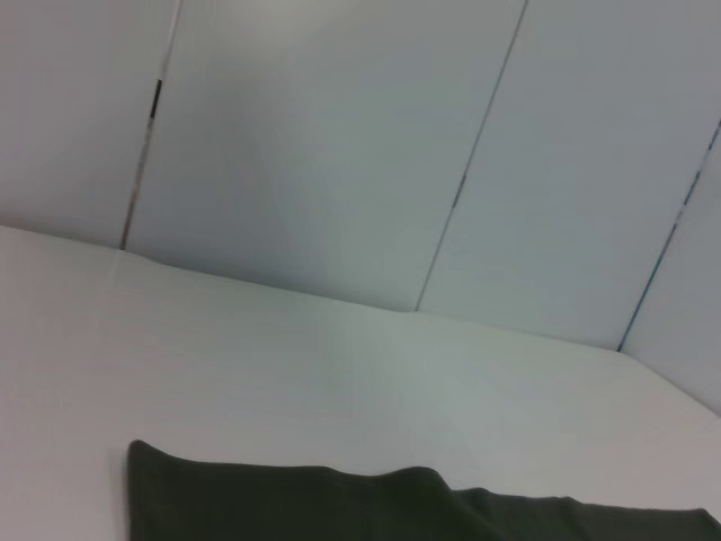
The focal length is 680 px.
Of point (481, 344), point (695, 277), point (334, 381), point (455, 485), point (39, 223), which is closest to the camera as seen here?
point (455, 485)

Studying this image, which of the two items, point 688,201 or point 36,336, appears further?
point 688,201

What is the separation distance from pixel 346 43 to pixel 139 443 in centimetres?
51.2

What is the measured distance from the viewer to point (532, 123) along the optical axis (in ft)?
2.955

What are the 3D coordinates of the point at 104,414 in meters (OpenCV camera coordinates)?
(-0.169, 0.094, 0.469)

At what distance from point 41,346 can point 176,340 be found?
0.382 feet

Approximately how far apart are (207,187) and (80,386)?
13.22 inches

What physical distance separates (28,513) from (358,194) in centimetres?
56.1

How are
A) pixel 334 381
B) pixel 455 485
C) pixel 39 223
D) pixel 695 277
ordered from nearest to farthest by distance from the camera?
pixel 455 485, pixel 334 381, pixel 39 223, pixel 695 277

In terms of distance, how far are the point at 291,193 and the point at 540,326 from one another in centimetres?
44.6

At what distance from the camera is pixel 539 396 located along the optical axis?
2.569 ft

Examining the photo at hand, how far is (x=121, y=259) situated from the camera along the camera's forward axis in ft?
2.482

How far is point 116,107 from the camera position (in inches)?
28.21

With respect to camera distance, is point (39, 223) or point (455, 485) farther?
point (39, 223)

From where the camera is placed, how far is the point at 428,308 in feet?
3.088

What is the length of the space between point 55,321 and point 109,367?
0.082 meters

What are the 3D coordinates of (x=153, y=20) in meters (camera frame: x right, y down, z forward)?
(-0.201, -0.257, 0.700)

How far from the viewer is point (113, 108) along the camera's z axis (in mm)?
716

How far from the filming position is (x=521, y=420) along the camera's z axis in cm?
69.6

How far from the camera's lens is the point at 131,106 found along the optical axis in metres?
0.721

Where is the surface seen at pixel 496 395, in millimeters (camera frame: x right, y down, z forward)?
(154, 129, 739)

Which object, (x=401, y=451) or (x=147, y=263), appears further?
(x=147, y=263)

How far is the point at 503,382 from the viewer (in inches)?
30.93
